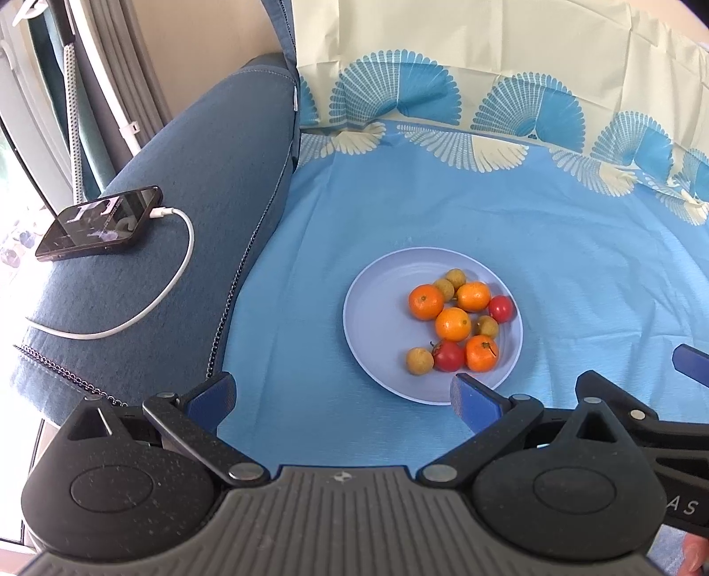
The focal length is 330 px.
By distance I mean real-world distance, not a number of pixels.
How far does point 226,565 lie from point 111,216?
31.4 centimetres

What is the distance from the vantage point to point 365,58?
487 millimetres

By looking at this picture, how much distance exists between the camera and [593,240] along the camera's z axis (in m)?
0.411

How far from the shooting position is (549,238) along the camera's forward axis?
0.419 m

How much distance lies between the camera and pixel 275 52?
63.3 centimetres

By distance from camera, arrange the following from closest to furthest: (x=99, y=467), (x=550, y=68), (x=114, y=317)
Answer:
(x=99, y=467) < (x=114, y=317) < (x=550, y=68)

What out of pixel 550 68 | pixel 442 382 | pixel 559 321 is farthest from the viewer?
pixel 550 68

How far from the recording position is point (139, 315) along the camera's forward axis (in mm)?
206

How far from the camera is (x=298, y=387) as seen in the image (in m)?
0.313

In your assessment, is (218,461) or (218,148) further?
(218,148)

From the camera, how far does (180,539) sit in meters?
0.038

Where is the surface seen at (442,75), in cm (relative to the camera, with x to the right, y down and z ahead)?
(17.6, -40.8, 49.0)

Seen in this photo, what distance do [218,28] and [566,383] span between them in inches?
39.61

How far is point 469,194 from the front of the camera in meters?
0.478

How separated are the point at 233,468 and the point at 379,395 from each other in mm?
261

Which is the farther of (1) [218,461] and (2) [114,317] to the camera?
(2) [114,317]

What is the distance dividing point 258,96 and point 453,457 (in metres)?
0.569

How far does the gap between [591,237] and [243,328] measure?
20.53 inches

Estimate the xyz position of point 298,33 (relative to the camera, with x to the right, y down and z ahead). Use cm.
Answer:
(-9.1, -49.6, 47.2)

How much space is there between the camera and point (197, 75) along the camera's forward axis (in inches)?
27.49

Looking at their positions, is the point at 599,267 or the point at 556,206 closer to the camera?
the point at 599,267

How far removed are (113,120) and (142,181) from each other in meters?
0.475

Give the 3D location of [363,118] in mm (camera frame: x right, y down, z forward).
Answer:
(32, -341, 569)
